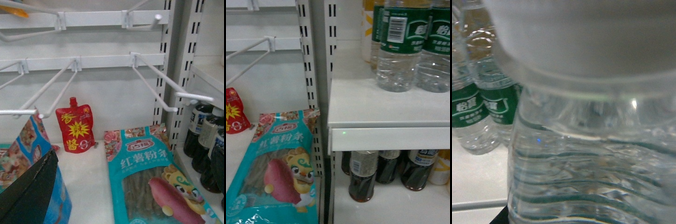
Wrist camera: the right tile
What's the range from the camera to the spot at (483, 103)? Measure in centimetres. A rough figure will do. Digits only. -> 26
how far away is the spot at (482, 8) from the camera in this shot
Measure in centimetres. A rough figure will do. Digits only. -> 19
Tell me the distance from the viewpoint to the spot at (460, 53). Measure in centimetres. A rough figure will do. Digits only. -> 22
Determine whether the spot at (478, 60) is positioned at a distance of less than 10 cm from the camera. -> no
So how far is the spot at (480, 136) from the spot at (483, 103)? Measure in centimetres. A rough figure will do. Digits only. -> 5
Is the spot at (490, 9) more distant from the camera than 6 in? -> yes
